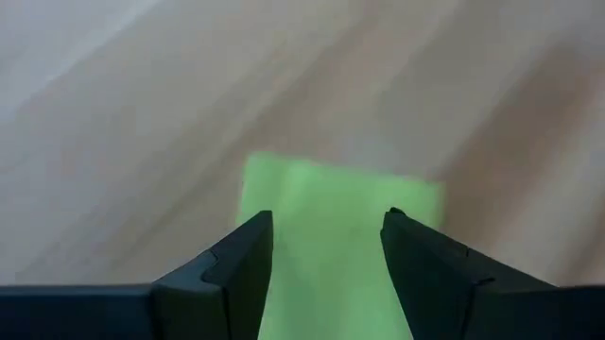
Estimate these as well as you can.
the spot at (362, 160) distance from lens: 0.123 m
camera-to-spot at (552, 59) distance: 0.144 m
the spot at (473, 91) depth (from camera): 0.135 m
